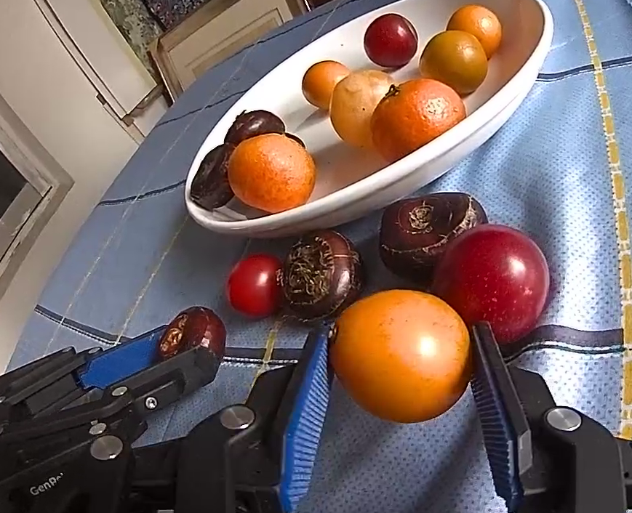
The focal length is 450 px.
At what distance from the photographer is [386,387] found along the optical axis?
0.106m

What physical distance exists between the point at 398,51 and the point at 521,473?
28.8cm

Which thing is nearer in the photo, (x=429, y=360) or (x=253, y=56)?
(x=429, y=360)

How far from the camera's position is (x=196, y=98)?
0.638 m

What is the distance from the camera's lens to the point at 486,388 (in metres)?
0.092

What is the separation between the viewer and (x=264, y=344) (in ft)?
0.699

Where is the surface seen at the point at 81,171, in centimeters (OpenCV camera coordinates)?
(-78.4, -25.5, 131.5)

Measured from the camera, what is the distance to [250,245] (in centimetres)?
27.5

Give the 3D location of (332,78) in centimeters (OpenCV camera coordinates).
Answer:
(0.9, -12.2, 29.1)

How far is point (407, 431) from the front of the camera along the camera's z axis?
14.2 centimetres

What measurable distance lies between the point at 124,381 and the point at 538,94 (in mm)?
247

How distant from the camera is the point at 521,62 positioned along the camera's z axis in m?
0.207

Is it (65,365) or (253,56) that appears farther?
(253,56)

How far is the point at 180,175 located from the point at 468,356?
39.9 centimetres

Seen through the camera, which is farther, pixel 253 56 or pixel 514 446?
pixel 253 56

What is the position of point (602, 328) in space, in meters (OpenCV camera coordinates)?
(0.090, 0.025, 0.121)

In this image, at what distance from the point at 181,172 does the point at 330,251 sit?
1.013 ft

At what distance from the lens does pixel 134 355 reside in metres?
0.216

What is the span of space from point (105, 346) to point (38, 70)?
4.312 ft

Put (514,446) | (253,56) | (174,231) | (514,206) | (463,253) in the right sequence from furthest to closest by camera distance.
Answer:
(253,56) > (174,231) > (514,206) > (463,253) > (514,446)

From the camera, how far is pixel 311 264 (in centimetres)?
19.1

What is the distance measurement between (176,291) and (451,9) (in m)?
0.289

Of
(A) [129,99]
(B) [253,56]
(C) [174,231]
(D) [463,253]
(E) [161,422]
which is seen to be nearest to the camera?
(D) [463,253]
